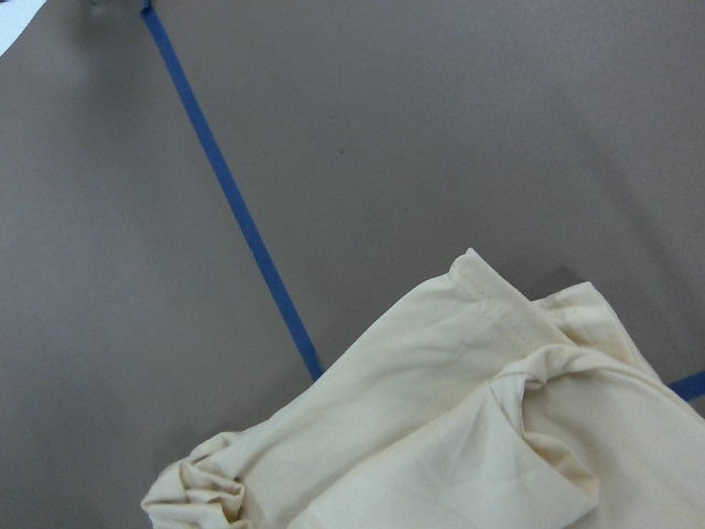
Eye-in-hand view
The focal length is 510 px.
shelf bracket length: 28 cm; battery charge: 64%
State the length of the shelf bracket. The shelf bracket is 28 cm long.
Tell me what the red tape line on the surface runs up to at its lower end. The tape line is blue, not red, and its lower end meets the edge of the cream fabric.
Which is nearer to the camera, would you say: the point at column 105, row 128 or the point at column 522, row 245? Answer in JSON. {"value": "point at column 522, row 245"}
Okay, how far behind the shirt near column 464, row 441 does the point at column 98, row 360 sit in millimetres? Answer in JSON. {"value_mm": 106}
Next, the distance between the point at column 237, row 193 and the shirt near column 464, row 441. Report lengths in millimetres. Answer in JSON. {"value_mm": 192}
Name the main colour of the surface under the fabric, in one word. Grey.
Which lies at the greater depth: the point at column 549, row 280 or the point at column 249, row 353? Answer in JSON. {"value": "point at column 249, row 353"}
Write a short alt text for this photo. A crumpled piece of cloth lies on a plain surface marked with strips of tape.
